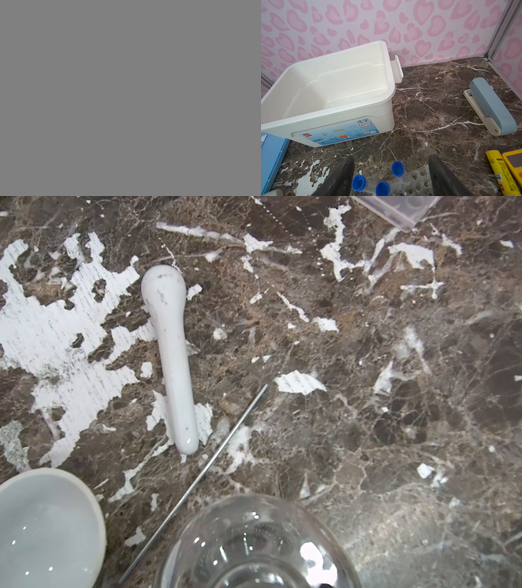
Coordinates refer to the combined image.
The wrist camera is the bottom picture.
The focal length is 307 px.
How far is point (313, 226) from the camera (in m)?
0.193
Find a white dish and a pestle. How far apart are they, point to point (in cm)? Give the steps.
White dish: at (33, 547), depth: about 14.6 cm
Pestle: at (169, 357), depth: about 16.3 cm
Gap in the image plane: about 10.8 cm
Depth gap = 16.3 - 14.6 = 1.7 cm
Total distance = sqrt(gap in the image plane^2 + depth gap^2) = sqrt(10.8^2 + 1.7^2) = 10.9 cm
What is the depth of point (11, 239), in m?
0.198
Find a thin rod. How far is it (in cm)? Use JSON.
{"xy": [195, 482], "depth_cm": 16.1}
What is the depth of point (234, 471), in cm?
16.6
